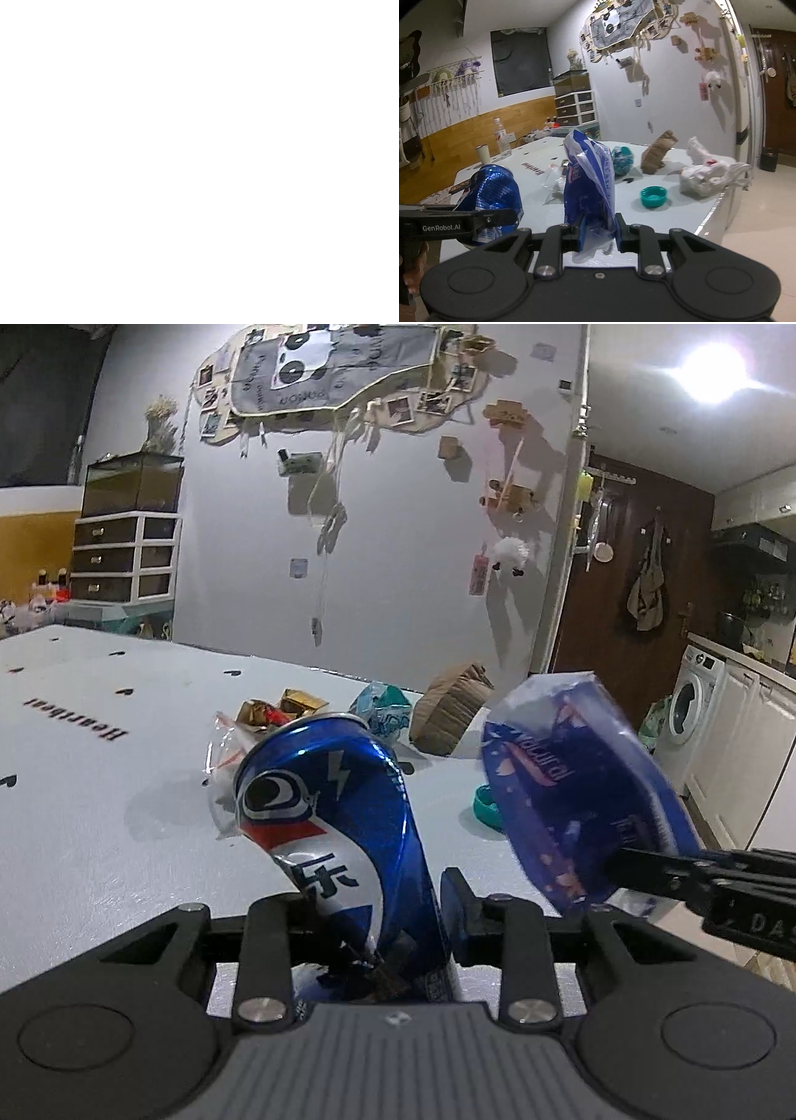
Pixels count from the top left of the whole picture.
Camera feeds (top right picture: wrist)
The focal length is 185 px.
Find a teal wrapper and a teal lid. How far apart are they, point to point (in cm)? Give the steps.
Teal wrapper: at (622, 161), depth: about 43.9 cm
Teal lid: at (653, 197), depth: about 33.4 cm
Gap in the image plane: about 8.6 cm
Depth gap = 43.9 - 33.4 = 10.5 cm
Straight-line distance = sqrt(gap in the image plane^2 + depth gap^2) = sqrt(8.6^2 + 10.5^2) = 13.6 cm
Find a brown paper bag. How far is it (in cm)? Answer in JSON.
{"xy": [657, 153], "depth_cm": 43.3}
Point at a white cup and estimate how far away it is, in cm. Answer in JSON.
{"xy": [483, 153], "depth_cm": 89.2}
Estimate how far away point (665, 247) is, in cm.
8.7
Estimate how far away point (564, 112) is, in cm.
156.7
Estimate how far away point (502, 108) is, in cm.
155.4
